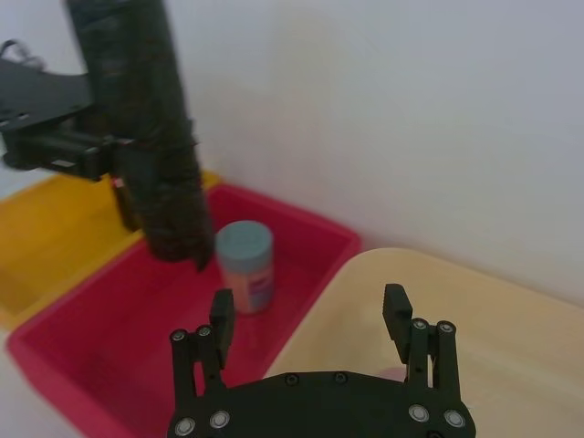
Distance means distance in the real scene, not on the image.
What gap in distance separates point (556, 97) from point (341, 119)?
0.473 ft

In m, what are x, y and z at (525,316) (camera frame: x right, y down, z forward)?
(0.175, 0.074, 0.269)

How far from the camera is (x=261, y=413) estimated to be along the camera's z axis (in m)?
0.10

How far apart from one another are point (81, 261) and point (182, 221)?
0.826ft

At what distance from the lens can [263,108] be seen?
0.34 metres

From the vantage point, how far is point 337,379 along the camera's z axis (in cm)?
10.8

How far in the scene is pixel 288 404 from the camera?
10.3 cm

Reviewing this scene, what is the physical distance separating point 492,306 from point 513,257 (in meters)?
0.04

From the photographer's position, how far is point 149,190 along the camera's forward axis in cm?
20.0

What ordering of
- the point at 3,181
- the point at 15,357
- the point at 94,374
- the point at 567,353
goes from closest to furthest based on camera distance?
the point at 15,357 < the point at 567,353 < the point at 94,374 < the point at 3,181

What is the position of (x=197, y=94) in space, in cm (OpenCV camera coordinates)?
(-10.0, -13.0, 37.4)

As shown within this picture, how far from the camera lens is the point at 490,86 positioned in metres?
0.22

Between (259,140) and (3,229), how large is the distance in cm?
29.1

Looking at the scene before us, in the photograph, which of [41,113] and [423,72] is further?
[423,72]

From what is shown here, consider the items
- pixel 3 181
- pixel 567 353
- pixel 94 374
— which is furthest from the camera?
pixel 3 181

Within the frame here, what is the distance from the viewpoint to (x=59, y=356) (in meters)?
0.28

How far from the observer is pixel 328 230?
13.43 inches

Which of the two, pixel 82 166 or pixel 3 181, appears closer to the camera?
pixel 82 166

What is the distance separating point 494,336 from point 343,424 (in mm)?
258

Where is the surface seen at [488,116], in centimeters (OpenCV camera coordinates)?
(12.5, -6.6, 22.8)

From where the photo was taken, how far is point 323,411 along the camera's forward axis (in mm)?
100

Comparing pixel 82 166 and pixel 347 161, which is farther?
pixel 347 161

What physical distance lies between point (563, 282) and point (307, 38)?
265mm
